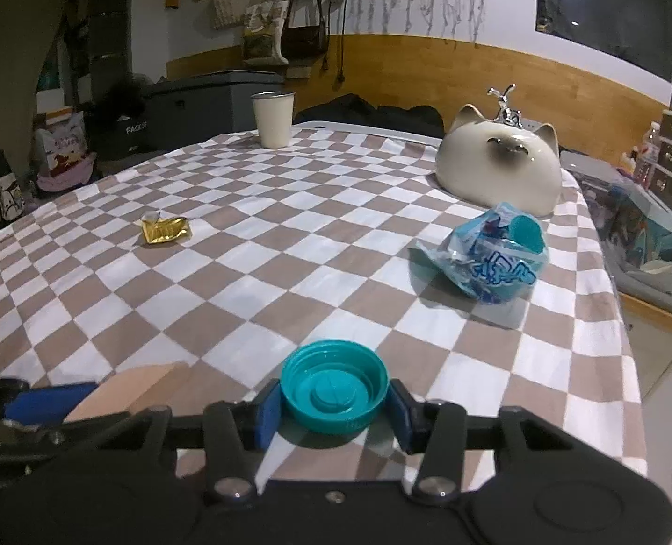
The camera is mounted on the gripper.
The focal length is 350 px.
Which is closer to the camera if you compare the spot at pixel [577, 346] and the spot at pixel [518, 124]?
The spot at pixel [577, 346].
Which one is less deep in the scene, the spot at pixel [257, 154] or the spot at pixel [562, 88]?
The spot at pixel [257, 154].
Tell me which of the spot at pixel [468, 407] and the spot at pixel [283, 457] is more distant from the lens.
The spot at pixel [468, 407].
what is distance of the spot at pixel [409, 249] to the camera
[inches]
11 inches.
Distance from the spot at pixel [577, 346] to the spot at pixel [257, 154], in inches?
21 inches.
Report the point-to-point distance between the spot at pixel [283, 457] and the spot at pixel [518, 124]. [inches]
17 inches.
